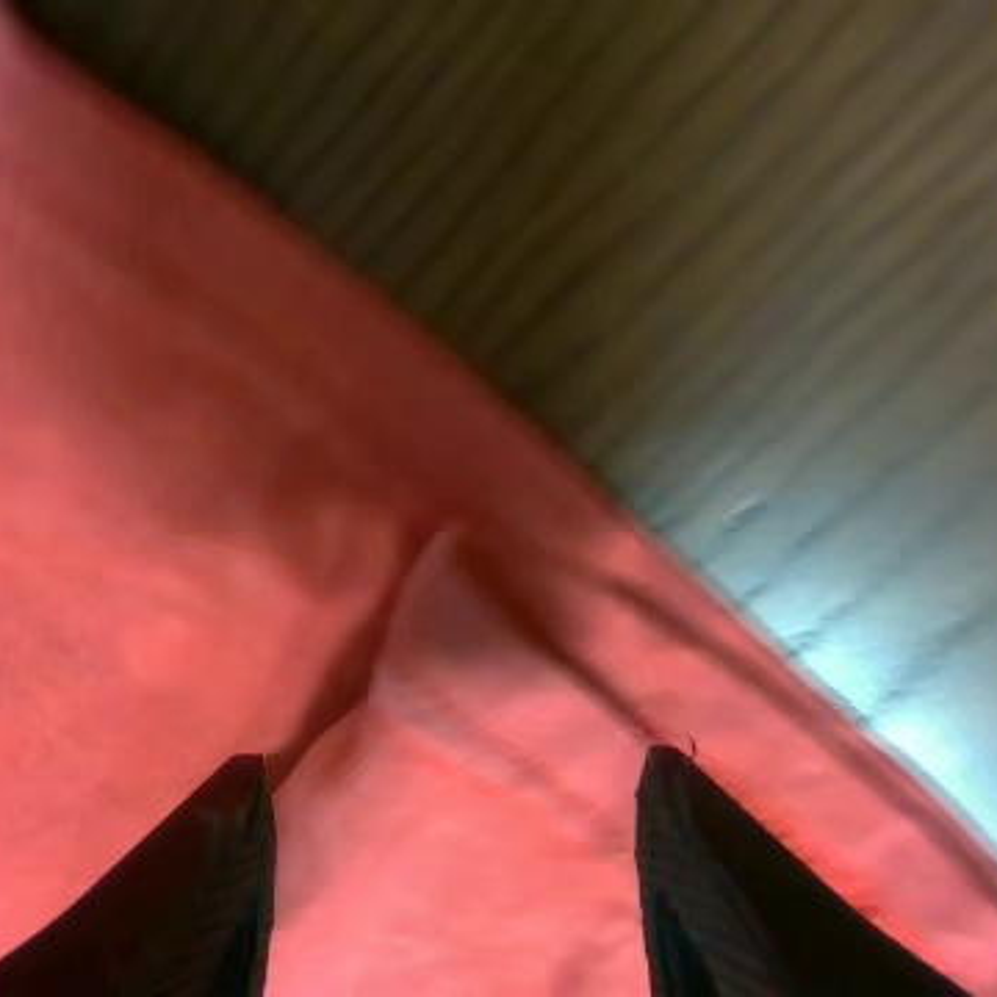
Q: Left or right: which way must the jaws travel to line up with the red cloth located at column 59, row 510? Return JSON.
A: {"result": "left"}
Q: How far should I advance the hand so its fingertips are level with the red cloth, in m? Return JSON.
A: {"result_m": 0.04}
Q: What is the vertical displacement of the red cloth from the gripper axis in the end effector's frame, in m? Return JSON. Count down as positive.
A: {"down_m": -0.02}
